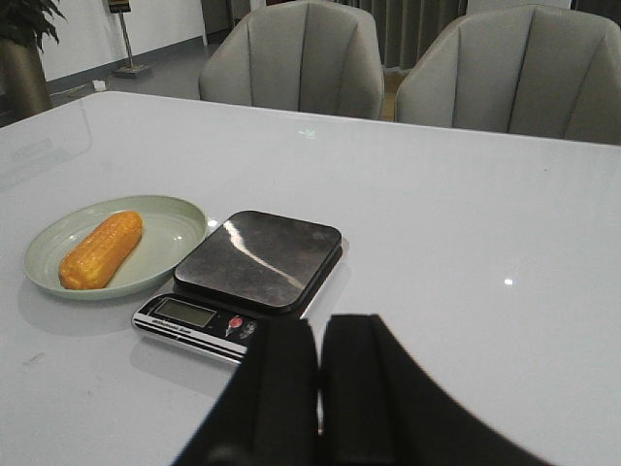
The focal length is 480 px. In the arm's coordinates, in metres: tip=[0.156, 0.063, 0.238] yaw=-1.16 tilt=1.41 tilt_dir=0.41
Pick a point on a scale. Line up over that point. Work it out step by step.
Scale: pixel (257, 271)
Spot straight below the gripper: (319, 352)
Error right in the image ≈ -0.062 m
Error up in the image ≈ 0.292 m
Image right, in the arm's axes = (cos(yaw), sin(yaw)) = (cos(-1.16), sin(-1.16)) = (0.399, -0.917)
Image up, in the arm's axes = (-sin(yaw), cos(yaw)) = (0.917, 0.399)
Move = error right × image right + error up × image up = -0.062 × (0.399, -0.917) + 0.292 × (0.917, 0.399) = (0.243, 0.173) m
New position = tip + move = (0.156, 0.063) + (0.243, 0.173) = (0.399, 0.236) m
Distance to move = √(0.243² + 0.173²) = 0.298 m
Lined up already (within 0.02 m)? 0.298 ≥ 0.02, so no
